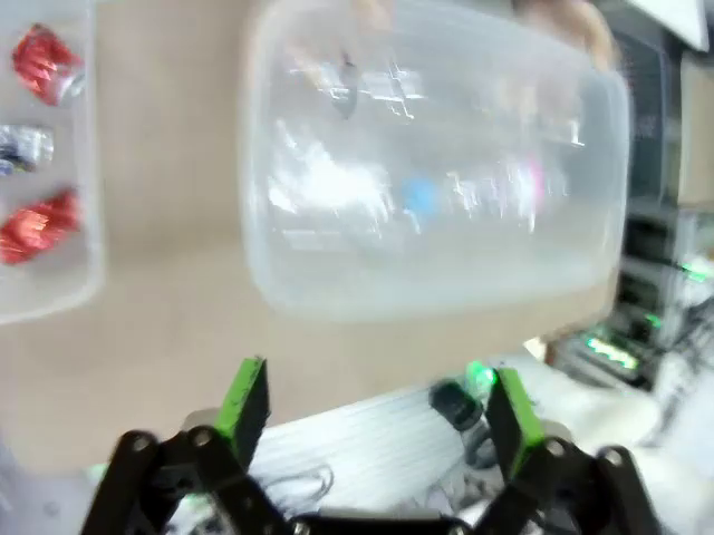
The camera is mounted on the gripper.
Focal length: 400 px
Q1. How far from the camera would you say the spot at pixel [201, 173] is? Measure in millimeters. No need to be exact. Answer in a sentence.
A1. The distance between the lens and the spot at pixel [201, 173] is 429 mm.

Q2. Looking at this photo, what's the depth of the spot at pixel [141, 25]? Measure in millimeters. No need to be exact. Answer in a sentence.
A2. From the lens, the spot at pixel [141, 25] is about 347 mm away.

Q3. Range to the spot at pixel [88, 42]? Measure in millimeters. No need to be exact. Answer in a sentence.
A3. The spot at pixel [88, 42] sits 328 mm from the camera.

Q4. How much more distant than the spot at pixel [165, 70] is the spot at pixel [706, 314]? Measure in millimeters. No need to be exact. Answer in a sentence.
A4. How much farther the spot at pixel [706, 314] is than the spot at pixel [165, 70] from the camera: 1137 mm.

